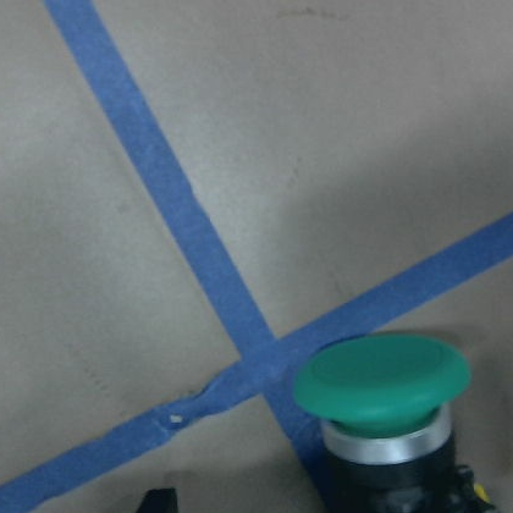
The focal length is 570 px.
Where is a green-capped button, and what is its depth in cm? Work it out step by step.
Pixel: (380, 385)
Edges: (294, 385), (465, 385)
Size in the image = 465 − 294 = 171 px
Real size ≈ 3.9 cm
Depth = focal length × real size ÷ size in the image = 570 × 3.9 ÷ 171 = 13.0 cm
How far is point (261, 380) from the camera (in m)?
0.147
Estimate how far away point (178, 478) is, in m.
0.150
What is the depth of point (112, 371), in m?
0.146
